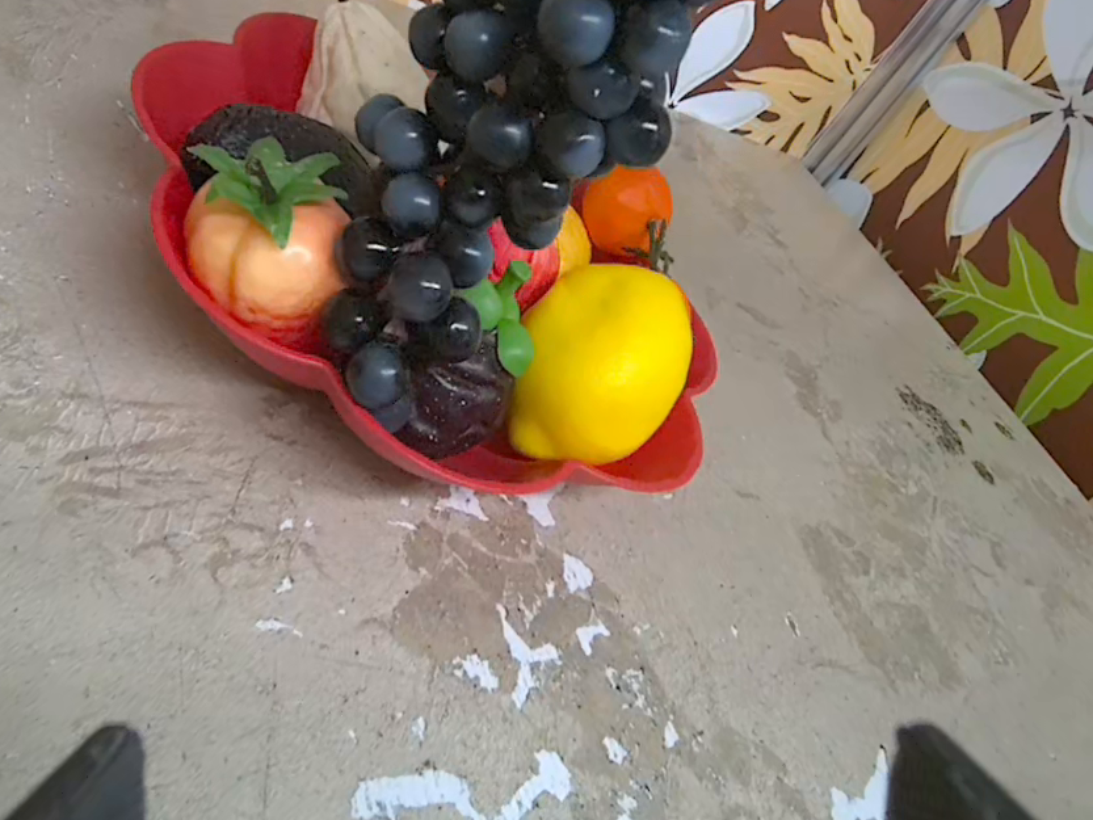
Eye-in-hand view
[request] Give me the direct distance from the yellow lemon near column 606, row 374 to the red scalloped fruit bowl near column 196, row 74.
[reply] 7.4 in.
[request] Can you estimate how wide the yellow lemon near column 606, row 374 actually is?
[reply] 2.3 in.
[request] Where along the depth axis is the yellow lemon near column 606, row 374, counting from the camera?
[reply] 12.3 in.
